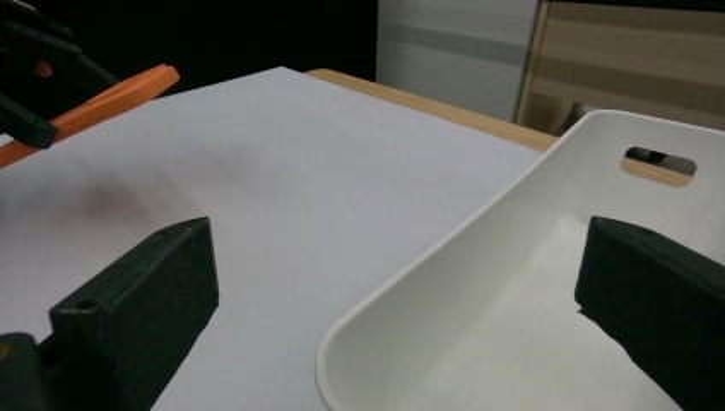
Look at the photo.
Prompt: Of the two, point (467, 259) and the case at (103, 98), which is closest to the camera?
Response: I'd say point (467, 259).

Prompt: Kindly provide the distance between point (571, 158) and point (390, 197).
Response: Estimated: 6.0 inches.

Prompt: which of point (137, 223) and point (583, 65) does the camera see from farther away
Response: Point (583, 65) lies farther out.

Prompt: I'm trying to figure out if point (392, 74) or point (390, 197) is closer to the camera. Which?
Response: Point (390, 197) is closer.

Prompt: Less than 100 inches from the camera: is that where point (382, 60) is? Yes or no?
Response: Yes

